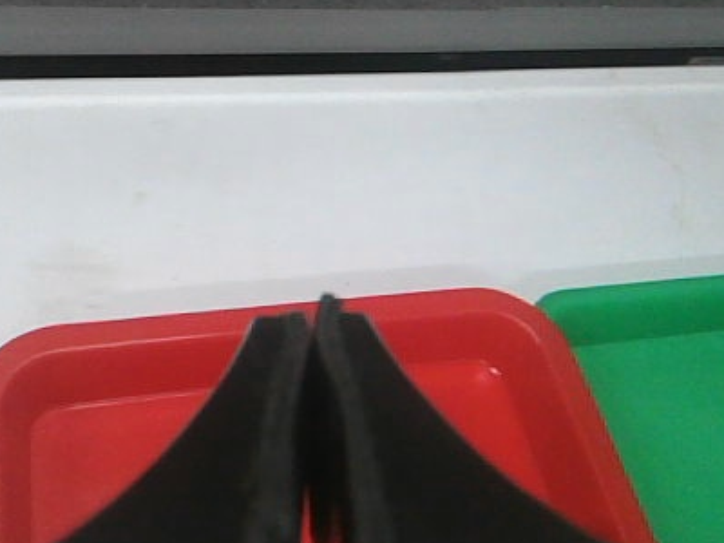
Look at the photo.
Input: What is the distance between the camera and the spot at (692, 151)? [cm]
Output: 57.0 cm
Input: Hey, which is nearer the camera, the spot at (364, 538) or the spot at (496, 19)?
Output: the spot at (364, 538)
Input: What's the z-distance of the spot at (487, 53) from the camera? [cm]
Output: 56.8 cm
